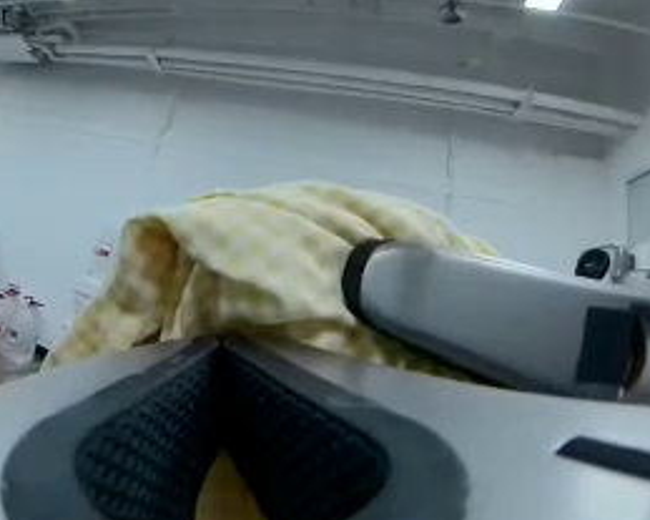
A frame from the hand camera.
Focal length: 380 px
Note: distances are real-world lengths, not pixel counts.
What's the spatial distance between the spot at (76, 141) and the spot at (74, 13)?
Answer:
1.28 metres.
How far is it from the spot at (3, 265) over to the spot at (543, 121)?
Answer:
4.61 metres.
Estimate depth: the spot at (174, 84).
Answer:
2.96 metres.
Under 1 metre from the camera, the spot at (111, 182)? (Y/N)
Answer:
N.
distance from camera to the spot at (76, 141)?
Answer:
2.85 metres.
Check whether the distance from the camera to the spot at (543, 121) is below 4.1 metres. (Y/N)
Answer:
Y.
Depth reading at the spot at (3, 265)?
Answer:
2.66 metres.
